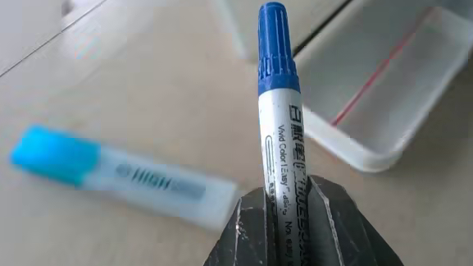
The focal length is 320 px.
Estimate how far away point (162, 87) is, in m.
0.177
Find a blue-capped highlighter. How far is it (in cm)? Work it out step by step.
Pixel: (171, 190)
Edge pixels: (118, 197), (130, 155)
Size in pixels = sqrt((130 - 118)**2 + (197 - 155)**2) = 44 px
True size ~ 2.1 cm
Distance from the camera = focal length * true size / size in pixels = 320 * 2.1 / 44 = 15.3 cm
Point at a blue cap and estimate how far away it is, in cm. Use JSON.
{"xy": [56, 156], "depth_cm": 15.1}
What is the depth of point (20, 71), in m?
0.174
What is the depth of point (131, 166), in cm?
15.3
